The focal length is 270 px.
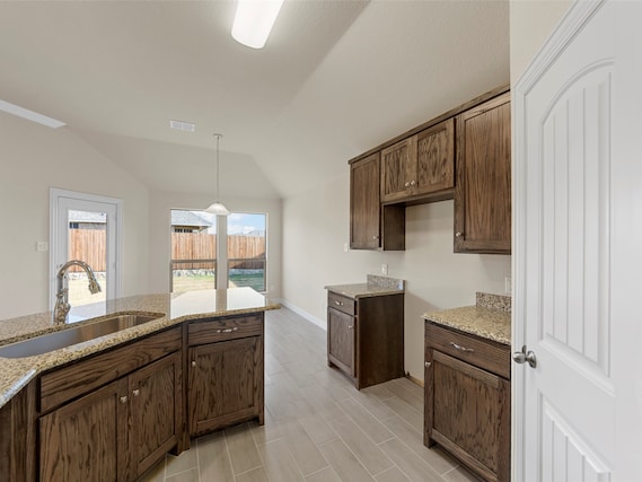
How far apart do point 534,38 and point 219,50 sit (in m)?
1.95

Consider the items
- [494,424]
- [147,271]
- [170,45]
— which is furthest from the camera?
[147,271]

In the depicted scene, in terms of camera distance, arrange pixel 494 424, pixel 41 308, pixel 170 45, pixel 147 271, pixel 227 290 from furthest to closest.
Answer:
1. pixel 147 271
2. pixel 41 308
3. pixel 227 290
4. pixel 170 45
5. pixel 494 424

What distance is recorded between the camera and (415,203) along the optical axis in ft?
9.11

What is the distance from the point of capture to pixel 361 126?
287 cm

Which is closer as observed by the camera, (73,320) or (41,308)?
(73,320)

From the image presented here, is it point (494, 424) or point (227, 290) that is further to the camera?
point (227, 290)

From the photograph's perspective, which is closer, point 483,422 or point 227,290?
point 483,422

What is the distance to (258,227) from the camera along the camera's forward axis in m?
6.23

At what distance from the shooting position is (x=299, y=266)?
542 centimetres

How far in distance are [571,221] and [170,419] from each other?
90.0 inches

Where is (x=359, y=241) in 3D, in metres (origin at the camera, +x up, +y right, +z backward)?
(0.00, 0.43, -3.10)

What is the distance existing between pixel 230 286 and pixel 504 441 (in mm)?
5280

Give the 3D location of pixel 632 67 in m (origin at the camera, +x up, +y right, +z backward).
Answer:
(0.41, 0.74, -0.66)

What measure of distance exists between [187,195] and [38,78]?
125 inches

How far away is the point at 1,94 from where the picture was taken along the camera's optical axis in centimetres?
266

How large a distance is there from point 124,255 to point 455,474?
518 cm

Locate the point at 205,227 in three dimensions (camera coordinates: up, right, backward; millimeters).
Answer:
(284, -2432, -5733)

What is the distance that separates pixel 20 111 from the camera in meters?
2.99

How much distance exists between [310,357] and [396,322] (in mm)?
1194

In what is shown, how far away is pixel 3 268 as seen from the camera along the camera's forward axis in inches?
115

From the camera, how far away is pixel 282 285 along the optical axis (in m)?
6.21

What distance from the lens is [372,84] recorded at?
2.32 m
